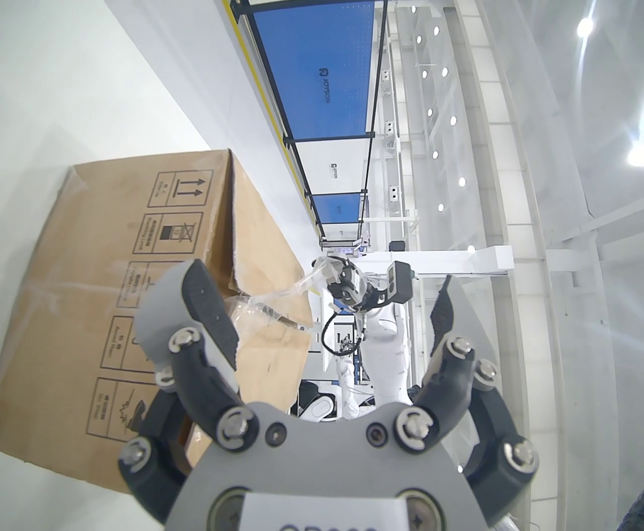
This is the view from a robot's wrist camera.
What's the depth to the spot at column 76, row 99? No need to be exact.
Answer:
21 cm
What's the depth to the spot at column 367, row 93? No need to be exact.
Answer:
246 cm
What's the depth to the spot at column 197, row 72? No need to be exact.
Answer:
132 cm
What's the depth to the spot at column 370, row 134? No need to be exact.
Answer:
302 cm
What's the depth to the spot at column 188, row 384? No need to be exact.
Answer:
7 cm
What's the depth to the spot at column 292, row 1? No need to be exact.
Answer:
166 cm
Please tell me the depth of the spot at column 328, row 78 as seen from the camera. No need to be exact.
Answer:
229 cm
